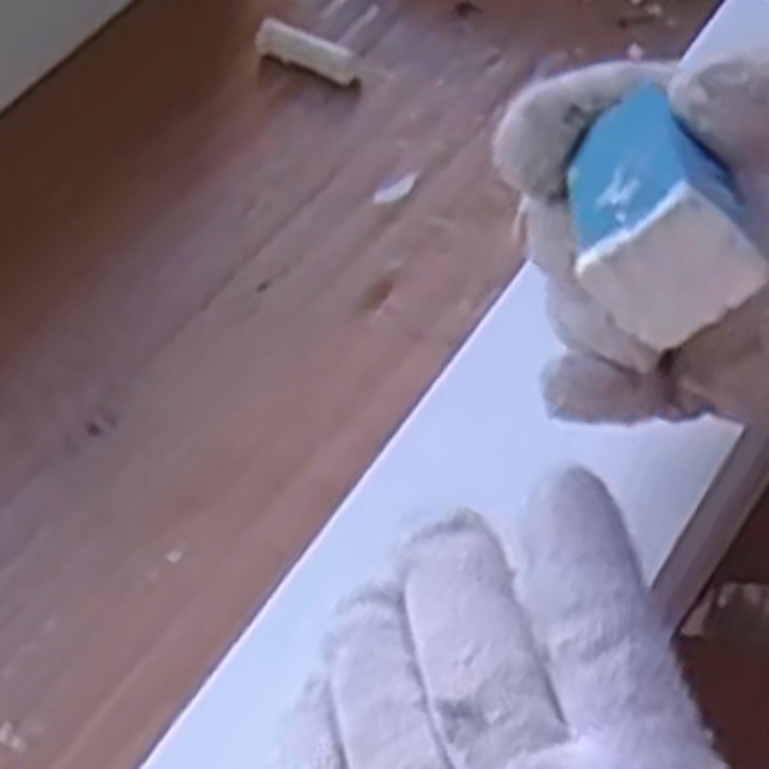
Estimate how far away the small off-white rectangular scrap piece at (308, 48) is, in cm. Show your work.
Edges: (256, 32), (360, 74)
Actual span ~ 4.6 cm
Span in pixels = sqrt((360 - 256)**2 + (74 - 32)**2) = 112 px
Focal length ~ 1400 px
Depth = focal length * actual span / span in pixels = 1400 * 4.6 / 112 = 57.5 cm
